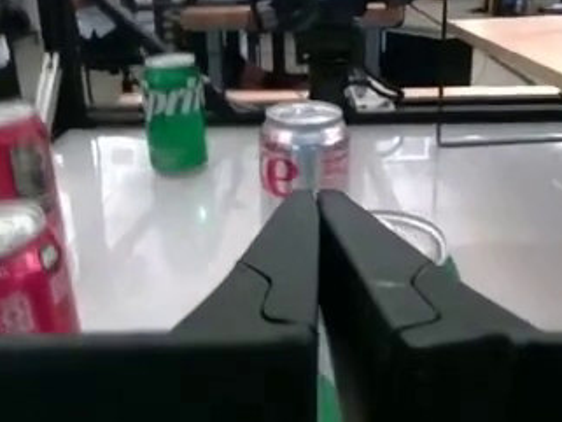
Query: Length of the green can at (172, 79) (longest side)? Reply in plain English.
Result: Based on the photo, the length of the green can at (172, 79) is estimated at 130 mm.
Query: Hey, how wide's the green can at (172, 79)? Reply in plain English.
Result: The breadth of the green can at (172, 79) is about 62 mm.
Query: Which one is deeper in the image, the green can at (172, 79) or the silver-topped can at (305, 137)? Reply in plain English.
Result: In this photo, of the silver-topped can at (305, 137) and the green can at (172, 79), the more distant one is the green can.
